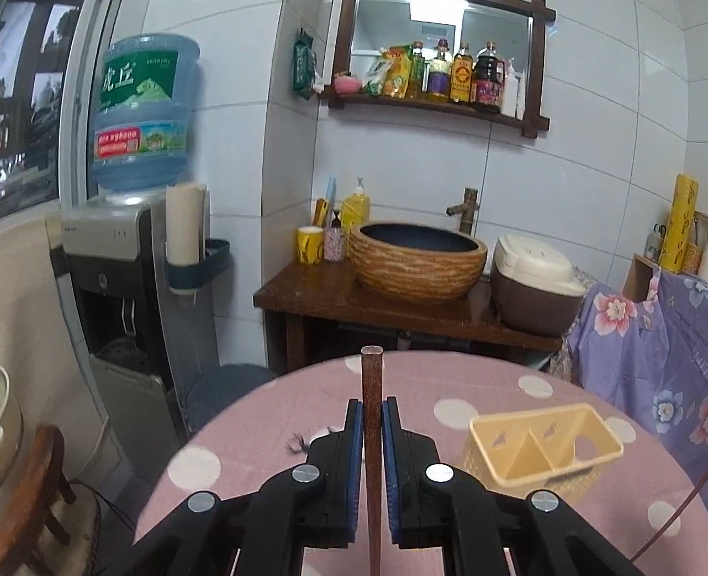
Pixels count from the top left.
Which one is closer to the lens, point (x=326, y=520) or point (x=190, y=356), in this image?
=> point (x=326, y=520)
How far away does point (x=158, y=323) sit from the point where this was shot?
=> approximately 27.5 inches
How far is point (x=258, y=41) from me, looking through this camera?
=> approximately 26.3 inches
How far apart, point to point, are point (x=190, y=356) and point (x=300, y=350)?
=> approximately 12.4 inches
